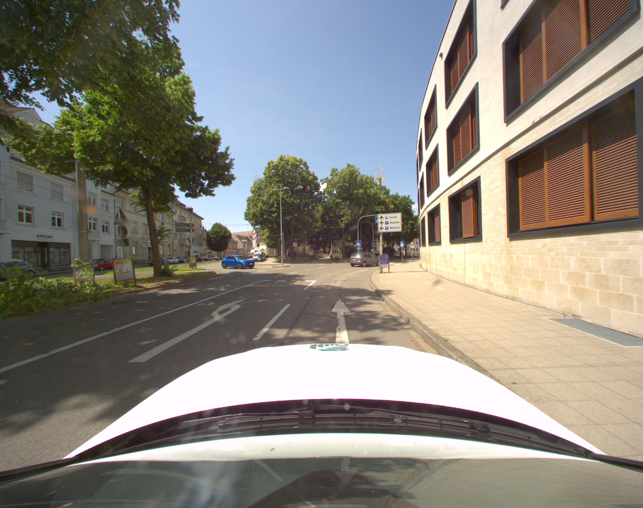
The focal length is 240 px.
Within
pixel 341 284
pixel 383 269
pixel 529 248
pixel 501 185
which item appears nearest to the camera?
pixel 529 248

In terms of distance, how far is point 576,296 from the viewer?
450 cm

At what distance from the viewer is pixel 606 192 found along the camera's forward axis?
13.6ft

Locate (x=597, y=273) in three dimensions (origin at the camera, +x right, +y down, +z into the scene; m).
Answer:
(4.62, 0.35, 4.09)

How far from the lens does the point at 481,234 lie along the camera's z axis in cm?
779

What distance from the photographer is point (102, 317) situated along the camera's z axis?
6.12 metres

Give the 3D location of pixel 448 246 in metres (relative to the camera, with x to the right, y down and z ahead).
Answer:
(5.65, -0.26, 11.09)

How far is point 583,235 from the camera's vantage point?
4.32 m

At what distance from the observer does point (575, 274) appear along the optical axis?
14.7ft

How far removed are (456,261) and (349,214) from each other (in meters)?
26.8

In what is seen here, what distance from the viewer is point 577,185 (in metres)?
4.58

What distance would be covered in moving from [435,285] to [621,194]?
6.02 meters

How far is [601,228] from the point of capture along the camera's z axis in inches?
156

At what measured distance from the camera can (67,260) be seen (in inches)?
1135

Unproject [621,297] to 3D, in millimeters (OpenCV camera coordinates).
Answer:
(4591, 691, 3736)

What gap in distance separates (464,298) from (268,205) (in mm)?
32914

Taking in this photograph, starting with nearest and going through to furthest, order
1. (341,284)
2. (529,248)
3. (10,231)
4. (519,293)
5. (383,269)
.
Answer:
(529,248)
(519,293)
(341,284)
(383,269)
(10,231)

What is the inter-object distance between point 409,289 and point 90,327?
8.98m

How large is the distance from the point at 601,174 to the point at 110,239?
4890 cm

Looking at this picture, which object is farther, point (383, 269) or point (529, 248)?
point (383, 269)

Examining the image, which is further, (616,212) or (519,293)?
(519,293)

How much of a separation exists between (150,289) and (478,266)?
1318 cm

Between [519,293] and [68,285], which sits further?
[68,285]
